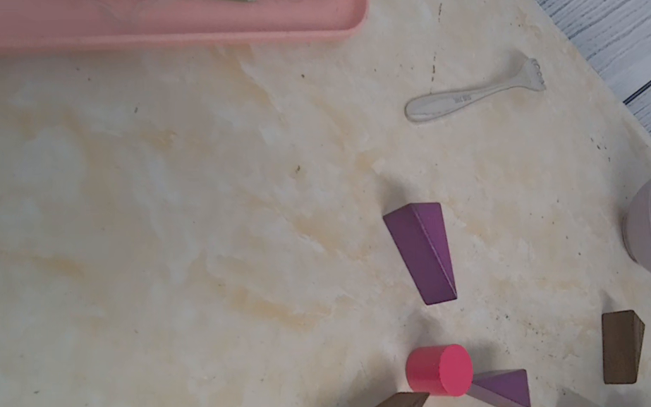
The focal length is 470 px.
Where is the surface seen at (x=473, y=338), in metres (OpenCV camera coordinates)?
(0.108, 0.092, 0.328)

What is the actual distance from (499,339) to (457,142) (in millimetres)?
144

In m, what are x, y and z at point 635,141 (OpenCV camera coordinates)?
(0.362, -0.065, 0.555)

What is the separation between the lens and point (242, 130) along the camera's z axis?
10.66 inches

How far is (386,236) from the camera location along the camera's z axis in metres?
0.307

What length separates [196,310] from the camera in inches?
9.01

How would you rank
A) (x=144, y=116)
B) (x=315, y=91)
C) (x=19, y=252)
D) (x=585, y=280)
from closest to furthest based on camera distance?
(x=19, y=252), (x=144, y=116), (x=315, y=91), (x=585, y=280)

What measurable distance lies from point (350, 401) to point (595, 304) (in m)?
0.298

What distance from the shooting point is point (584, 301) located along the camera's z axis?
420 millimetres

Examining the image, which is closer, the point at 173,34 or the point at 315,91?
the point at 173,34

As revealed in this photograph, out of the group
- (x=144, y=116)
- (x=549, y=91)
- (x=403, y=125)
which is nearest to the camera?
(x=144, y=116)

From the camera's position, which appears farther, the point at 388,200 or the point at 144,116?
the point at 388,200

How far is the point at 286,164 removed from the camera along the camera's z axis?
11.05 inches

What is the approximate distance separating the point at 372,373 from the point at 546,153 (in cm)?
27.9

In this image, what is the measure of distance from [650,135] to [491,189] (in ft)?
1.114

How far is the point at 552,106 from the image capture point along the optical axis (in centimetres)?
46.6

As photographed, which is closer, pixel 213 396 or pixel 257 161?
pixel 213 396

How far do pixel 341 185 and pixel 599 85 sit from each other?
1.268 feet

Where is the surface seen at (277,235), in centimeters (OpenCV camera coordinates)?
(-2.5, 1.9, 26.4)

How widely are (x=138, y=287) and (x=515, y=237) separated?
294 mm

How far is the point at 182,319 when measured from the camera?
0.224 metres

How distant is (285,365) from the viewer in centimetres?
24.4

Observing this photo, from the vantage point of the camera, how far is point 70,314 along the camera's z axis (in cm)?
20.0
